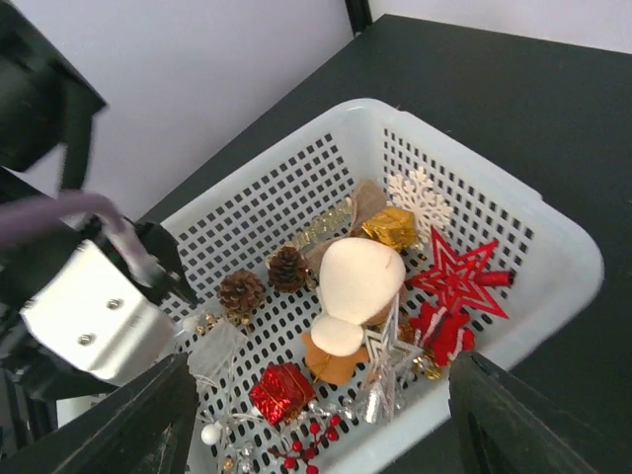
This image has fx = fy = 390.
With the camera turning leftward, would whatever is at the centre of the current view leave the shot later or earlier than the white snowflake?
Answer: later
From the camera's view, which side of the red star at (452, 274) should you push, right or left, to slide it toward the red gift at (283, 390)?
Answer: right
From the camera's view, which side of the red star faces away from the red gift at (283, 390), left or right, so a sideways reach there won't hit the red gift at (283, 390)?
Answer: right
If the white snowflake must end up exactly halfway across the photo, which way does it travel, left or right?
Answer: left
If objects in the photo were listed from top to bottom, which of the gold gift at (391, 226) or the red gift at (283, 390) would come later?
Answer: the red gift
